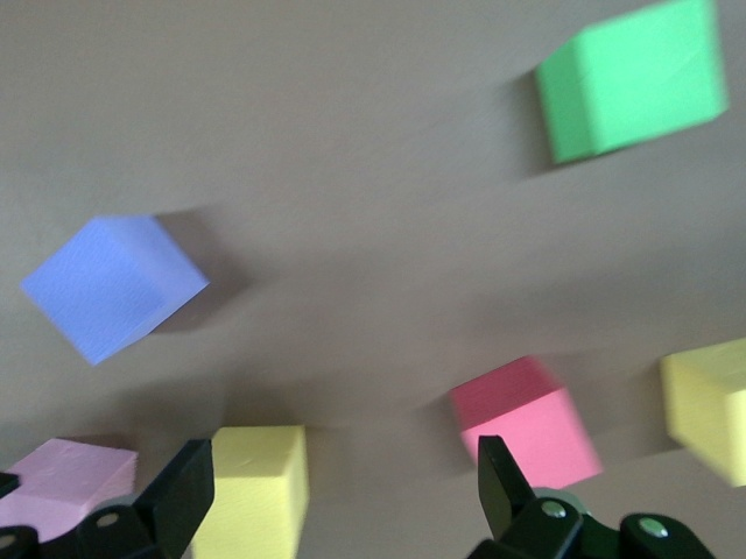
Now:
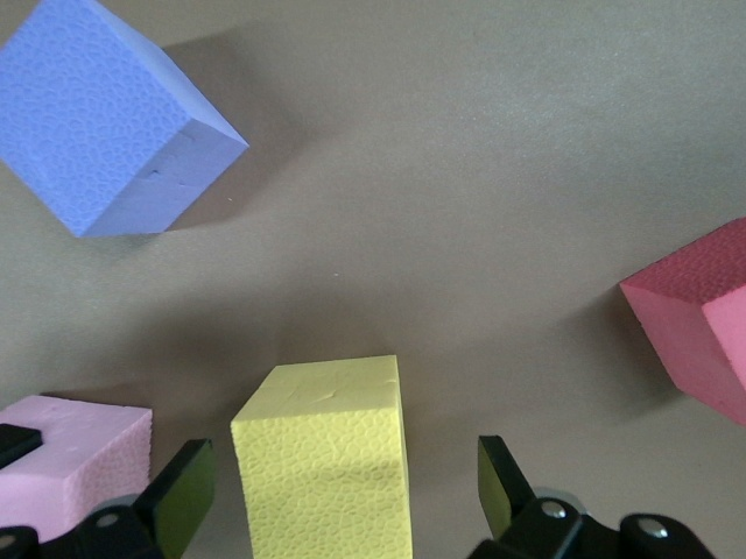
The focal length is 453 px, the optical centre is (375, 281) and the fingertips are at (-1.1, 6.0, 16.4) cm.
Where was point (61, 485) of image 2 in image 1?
[79, 511]
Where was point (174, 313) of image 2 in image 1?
[153, 390]
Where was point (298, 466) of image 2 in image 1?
[225, 506]
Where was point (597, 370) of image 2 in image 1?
[434, 444]
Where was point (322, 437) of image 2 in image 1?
[240, 490]
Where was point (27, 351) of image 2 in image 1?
[49, 408]
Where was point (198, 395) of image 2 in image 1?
[169, 442]
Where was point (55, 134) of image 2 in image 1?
[81, 308]
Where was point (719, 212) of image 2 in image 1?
[511, 352]
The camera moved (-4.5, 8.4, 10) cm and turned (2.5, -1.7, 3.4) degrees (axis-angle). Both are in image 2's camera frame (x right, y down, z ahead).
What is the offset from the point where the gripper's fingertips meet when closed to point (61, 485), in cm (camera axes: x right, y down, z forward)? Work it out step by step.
Same point in image 1: (79, 511)
Lens distortion: small
With the camera's turn undone = (79, 511) rotated by (-2.5, 1.7, -3.4) degrees = (106, 549)
Parallax in y = 549 - 485 = 64 px
Pixels from centre = 549 - 281 = 268 px
Depth = (focal length * move down - pixels from centre * move ahead) / parallax = (453 * 8.4 - 268 * 10) / 64 = (3805.2 - 2680) / 64 = 1125.2 / 64 = 17.6 cm
Right of the camera: about -12.4 cm
Down from the camera: about 8.1 cm
Offset = (right, down, depth) - fingertips = (-12.4, 8.1, 17.6) - (-1.1, 6.0, 16.4) = (-11.3, 2.1, 1.2) cm
Would closing now pinch that exact spot? no
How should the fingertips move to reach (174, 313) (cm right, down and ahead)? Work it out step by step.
Same point in image 1: (153, 390)
Lens distortion: small
With the camera's turn undone = (153, 390) rotated by (-2.5, 1.7, -3.4) degrees = (174, 422)
Parallax in y = 422 - 313 = 109 px
Pixels from centre = 422 - 281 = 141 px
Depth = (focal length * move down - pixels from centre * move ahead) / parallax = (453 * 8.4 - 141 * 10) / 109 = (3805.2 - 1410) / 109 = 2395.2 / 109 = 22.0 cm
Right of the camera = (x - centre x) * depth / focal length = (174 - 375) * 22.0 / 453 = -9.8 cm
Down from the camera = (y - centre y) * depth / focal length = (313 - 281) * 22.0 / 453 = 1.6 cm
Offset = (right, down, depth) - fingertips = (-9.8, 1.6, 22.0) - (-1.1, 6.0, 16.4) = (-8.7, -4.4, 5.6) cm
Would closing now pinch that exact spot? no
